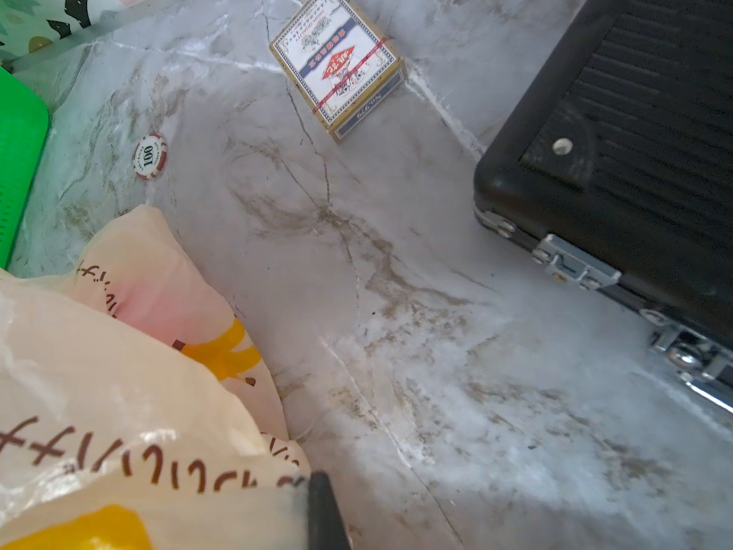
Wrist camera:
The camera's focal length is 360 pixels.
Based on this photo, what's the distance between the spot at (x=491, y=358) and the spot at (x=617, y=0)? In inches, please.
5.9 inches.
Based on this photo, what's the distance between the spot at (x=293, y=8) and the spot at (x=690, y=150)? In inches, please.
10.5 inches.
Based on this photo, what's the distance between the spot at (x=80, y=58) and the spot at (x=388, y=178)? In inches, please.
15.7 inches.
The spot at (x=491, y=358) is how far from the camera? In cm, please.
20.5 centimeters.
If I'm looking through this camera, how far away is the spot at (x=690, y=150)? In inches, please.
5.4 inches.
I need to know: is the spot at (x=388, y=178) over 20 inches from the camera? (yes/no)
No.
